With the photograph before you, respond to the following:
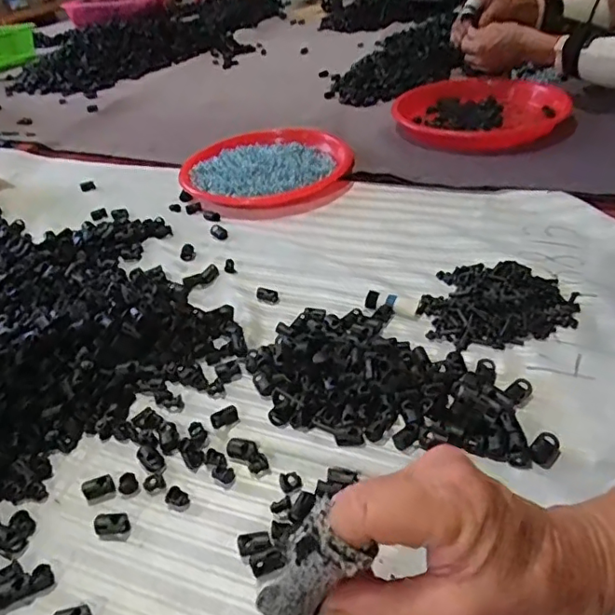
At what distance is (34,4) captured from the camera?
2165 millimetres

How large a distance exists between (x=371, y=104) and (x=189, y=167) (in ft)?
1.029

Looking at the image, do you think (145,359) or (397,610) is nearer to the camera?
(397,610)

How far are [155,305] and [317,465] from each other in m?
0.203

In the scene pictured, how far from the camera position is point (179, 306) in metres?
0.489

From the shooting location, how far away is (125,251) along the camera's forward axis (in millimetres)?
613

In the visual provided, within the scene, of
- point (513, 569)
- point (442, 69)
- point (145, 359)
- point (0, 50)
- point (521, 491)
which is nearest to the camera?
point (513, 569)

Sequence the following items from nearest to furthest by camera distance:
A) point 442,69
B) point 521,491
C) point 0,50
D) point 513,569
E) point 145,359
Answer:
point 513,569 < point 521,491 < point 145,359 < point 442,69 < point 0,50

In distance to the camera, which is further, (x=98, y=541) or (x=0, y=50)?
(x=0, y=50)

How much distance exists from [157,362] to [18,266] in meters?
0.227

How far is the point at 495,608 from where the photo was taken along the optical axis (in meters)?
0.206

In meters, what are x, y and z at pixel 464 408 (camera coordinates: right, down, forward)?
(0.110, 0.071, 0.391)

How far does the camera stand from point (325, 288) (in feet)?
1.757

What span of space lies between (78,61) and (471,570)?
119.7 cm

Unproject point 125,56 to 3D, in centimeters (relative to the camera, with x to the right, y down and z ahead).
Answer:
(-36.9, -50.8, 112.6)

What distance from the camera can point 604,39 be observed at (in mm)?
615

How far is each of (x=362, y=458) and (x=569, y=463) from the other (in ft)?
0.432

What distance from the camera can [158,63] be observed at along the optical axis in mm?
1141

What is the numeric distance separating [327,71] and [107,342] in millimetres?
741

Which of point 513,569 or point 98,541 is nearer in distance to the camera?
point 513,569

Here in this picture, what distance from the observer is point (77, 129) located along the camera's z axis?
3.043 feet

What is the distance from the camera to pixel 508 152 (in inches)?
26.95

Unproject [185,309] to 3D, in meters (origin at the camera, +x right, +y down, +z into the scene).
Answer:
(-0.108, 0.002, 0.492)
